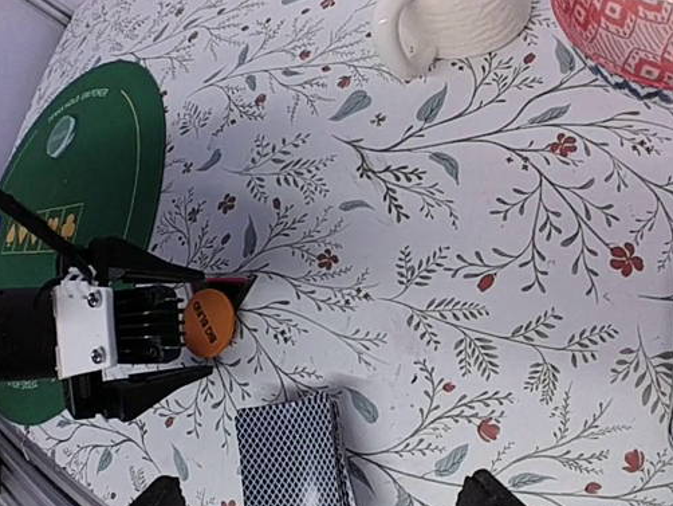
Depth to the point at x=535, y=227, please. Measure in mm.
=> 237 millimetres from the camera.
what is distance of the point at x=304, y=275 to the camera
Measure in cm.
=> 29.6 centimetres, roughly.
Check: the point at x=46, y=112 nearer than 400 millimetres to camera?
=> nope
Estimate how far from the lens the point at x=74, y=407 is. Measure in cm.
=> It's about 21.4 centimetres away.
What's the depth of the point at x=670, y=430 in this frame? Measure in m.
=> 0.166 metres or so.
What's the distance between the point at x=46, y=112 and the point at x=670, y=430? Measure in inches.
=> roughly 31.8 inches
